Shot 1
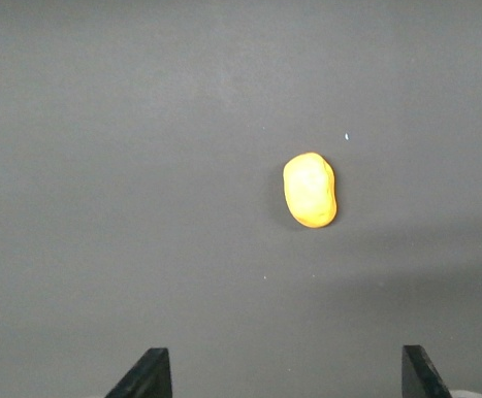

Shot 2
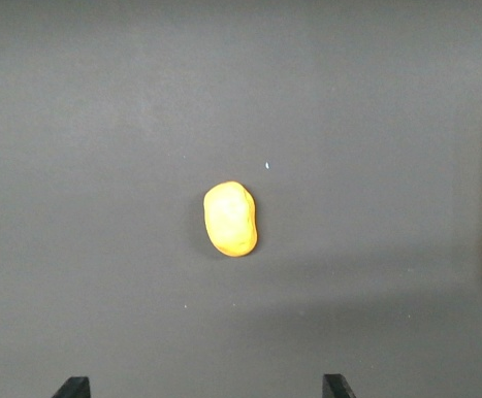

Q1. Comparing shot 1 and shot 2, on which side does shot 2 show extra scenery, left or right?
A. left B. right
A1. B

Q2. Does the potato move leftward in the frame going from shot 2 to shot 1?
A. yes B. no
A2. B

